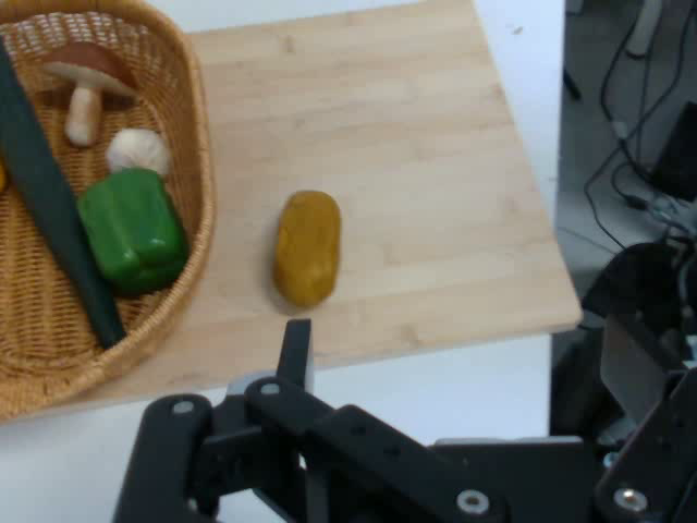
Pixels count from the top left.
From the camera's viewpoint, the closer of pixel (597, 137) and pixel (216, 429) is pixel (216, 429).
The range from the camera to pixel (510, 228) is 22 inches.
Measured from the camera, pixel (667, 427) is 4 inches away.
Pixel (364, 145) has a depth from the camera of 23 inches.
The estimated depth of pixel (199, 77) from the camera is 21 inches.
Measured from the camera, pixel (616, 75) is 59 inches away.
